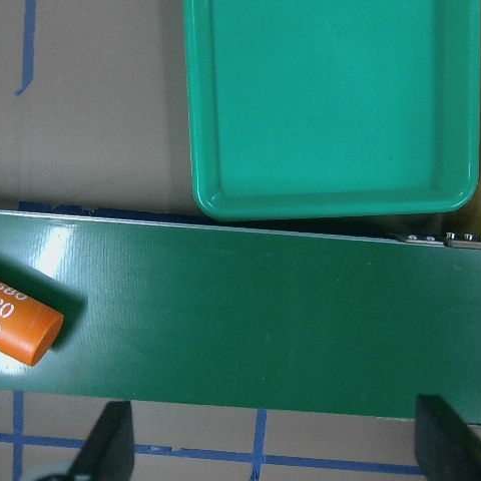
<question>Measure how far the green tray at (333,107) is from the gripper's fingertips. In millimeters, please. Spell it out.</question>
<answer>Three hundred twenty-seven millimetres.</answer>
